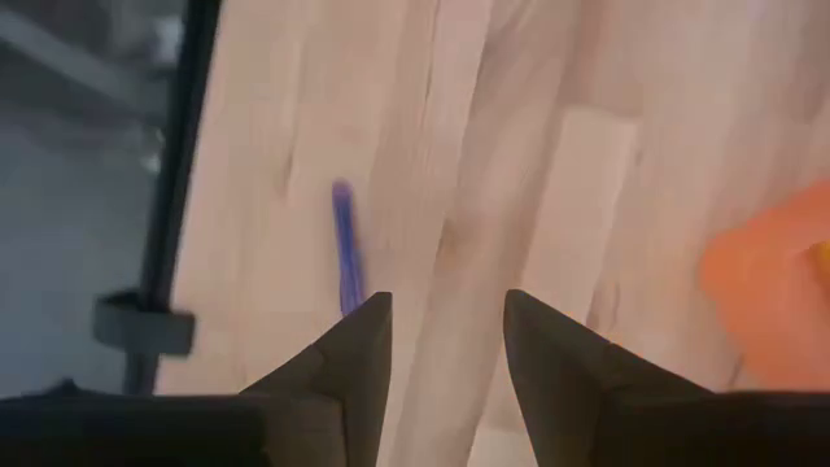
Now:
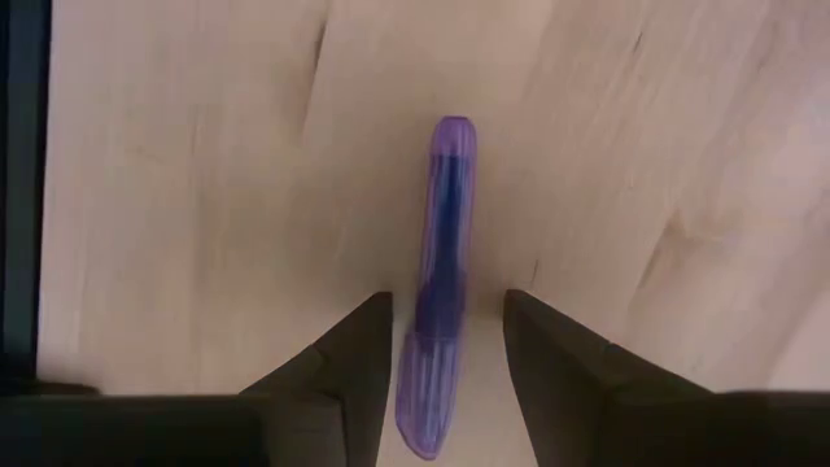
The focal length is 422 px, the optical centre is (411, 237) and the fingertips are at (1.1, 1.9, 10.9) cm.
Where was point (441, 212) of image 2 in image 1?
[342, 229]
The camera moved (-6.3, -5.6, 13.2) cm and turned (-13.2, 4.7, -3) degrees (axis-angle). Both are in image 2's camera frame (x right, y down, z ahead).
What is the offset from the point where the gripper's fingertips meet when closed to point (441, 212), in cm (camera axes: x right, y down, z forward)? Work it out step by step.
In image 1: (342, 229)
Lens distortion: small
Corrected for the turn = (342, 229) rotated by (13.2, -4.7, 3) degrees = (306, 124)
Parallax in x = 306 - 441 = -135 px
Pixels from centre = 306 - 411 = -105 px
Depth = (focal length * move right - pixels from centre * move ahead) / parallax = (422 * (-6.3) - (-105) * 13.2) / (-135) = (-2658.6 - (-1386)) / (-135) = -1272.6 / (-135) = 9.4 cm
Right of the camera = (x - centre x) * depth / focal length = (441 - 411) * 9.4 / 422 = 0.7 cm
Down from the camera = (y - centre y) * depth / focal length = (212 - 237) * 9.4 / 422 = -0.6 cm
Offset = (right, down, depth) - fingertips = (0.7, -0.6, 9.4) - (1.1, 1.9, 10.9) = (-0.4, -2.5, -1.5) cm
Between the fingers? no
